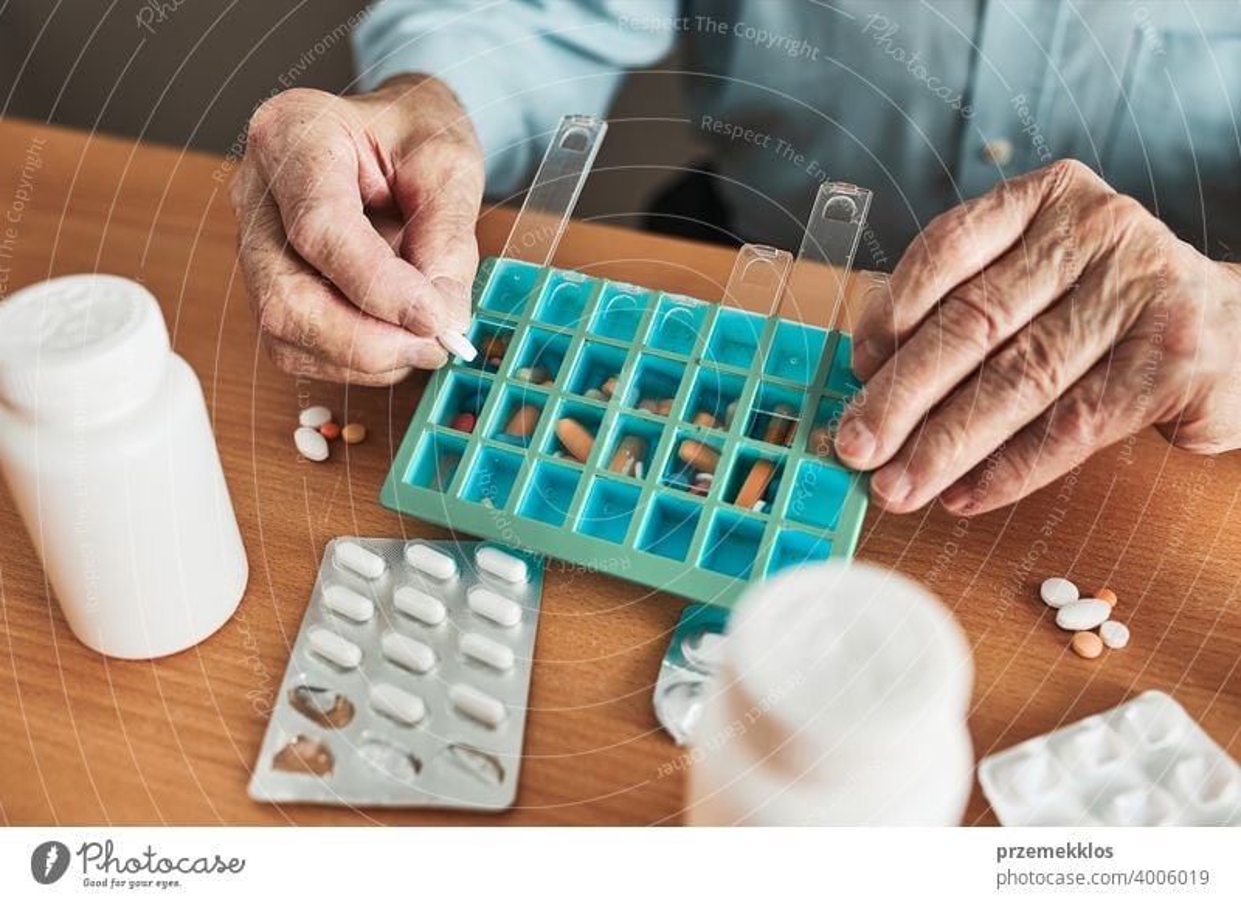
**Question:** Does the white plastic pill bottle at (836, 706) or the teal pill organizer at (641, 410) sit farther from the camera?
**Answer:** teal pill organizer

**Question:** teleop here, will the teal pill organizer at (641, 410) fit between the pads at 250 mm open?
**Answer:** Yes

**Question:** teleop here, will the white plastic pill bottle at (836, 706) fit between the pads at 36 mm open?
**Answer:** No

